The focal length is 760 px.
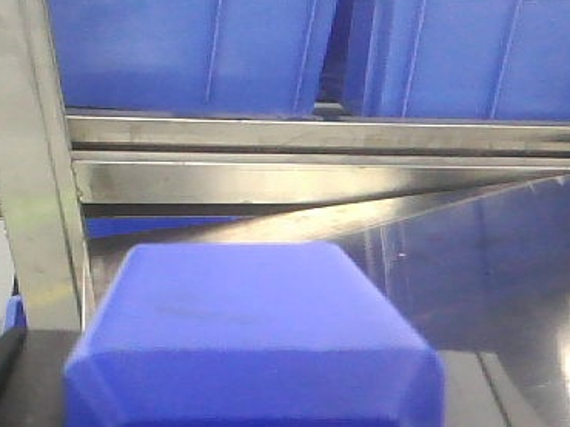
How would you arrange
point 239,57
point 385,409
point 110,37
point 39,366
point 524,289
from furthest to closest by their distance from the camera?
point 239,57
point 110,37
point 524,289
point 39,366
point 385,409

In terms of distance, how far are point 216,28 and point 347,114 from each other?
16.8 centimetres

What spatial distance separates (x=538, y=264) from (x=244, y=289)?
1.818 feet

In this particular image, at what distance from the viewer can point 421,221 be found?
0.686 m

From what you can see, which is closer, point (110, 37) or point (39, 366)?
point (39, 366)

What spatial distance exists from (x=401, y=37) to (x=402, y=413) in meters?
0.703

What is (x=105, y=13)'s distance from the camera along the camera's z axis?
0.692 meters

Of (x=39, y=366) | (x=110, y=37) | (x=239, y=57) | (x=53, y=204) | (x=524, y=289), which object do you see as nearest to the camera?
(x=39, y=366)

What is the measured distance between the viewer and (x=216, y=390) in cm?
7.3

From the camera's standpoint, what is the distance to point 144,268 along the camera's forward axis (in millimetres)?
97

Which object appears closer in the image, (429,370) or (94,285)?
(429,370)

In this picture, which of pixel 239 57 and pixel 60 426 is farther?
pixel 239 57

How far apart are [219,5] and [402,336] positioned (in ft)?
2.246

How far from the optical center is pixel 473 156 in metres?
0.783

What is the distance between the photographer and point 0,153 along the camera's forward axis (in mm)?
602

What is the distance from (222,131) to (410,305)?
25.7 centimetres

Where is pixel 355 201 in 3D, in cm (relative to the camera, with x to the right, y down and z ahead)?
(6.7, -1.2, 73.5)

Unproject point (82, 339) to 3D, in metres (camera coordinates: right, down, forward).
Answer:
(-0.021, 0.013, 0.079)

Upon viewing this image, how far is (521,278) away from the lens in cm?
58.6

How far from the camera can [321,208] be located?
716 mm

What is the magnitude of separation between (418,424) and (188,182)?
61.0cm

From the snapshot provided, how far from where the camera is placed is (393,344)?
7.8cm

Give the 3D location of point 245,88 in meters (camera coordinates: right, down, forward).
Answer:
(-0.040, -0.127, 0.774)
